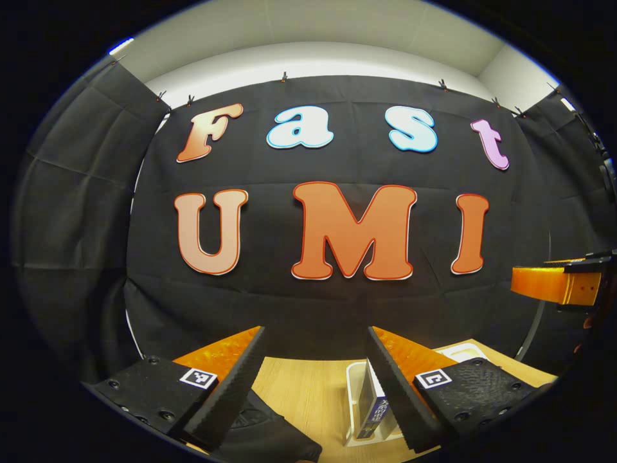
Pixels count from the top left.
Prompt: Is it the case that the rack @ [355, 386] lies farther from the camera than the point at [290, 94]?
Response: no

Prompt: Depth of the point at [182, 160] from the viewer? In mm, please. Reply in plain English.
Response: The point at [182, 160] has a depth from the camera of 729 mm.

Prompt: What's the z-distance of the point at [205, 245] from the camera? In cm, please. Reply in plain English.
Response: The point at [205, 245] lies at roughly 69.3 cm from the camera.

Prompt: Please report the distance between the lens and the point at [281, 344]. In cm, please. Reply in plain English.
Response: The estimated depth of the point at [281, 344] from the camera is 67.6 cm.

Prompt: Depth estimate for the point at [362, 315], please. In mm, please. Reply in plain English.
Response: Along the camera's viewing axis, the point at [362, 315] is 650 mm out.

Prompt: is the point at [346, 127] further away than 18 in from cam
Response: yes

